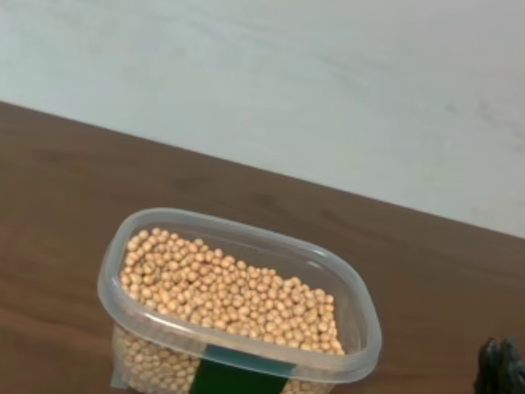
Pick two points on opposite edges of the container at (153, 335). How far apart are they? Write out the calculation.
Actual size ≈ 14.7 cm
Edge pixels: (98, 285), (377, 355)
Size in pixels = √((377 - 98)² + (355 - 285)²) = 288 px
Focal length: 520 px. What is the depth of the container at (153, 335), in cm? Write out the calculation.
Distance = focal length × actual size / size in pixels = 520 × 14.7 / 288 = 26.5 cm
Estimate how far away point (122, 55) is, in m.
0.570
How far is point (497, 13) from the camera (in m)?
0.545
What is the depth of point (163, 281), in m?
0.296
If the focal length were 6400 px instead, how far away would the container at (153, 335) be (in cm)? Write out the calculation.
Distance = focal length × actual size / size in pixels = 6400 × 14.7 / 288 = 326.7 cm
